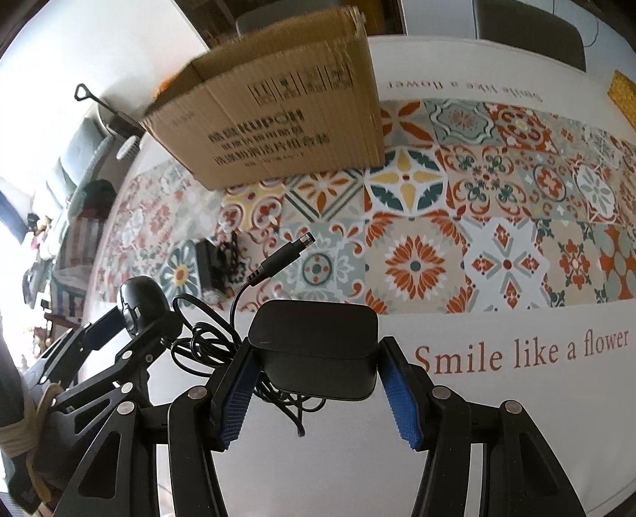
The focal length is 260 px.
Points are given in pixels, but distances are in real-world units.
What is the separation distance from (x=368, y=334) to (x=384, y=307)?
120mm

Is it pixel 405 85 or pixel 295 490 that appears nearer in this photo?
pixel 295 490

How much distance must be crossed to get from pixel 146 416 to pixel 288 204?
0.25m

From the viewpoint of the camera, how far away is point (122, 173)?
154.9cm

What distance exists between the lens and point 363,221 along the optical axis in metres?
0.25

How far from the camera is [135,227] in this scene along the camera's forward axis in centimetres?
38.2

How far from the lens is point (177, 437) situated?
0.165 feet

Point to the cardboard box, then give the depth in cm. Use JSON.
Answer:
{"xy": [273, 114], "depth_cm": 20.3}

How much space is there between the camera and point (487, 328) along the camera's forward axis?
0.582 feet

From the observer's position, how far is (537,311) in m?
0.17

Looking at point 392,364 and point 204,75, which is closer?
point 392,364

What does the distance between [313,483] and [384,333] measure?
0.16 m

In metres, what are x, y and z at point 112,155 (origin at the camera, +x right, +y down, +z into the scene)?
(-1.567, -0.829, 1.402)

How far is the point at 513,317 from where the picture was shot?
17.2 centimetres

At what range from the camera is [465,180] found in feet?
0.76

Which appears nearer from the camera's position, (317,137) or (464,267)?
(464,267)

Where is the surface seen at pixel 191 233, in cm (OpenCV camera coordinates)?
(-17.0, -3.6, 31.8)

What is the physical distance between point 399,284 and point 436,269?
0.04 metres
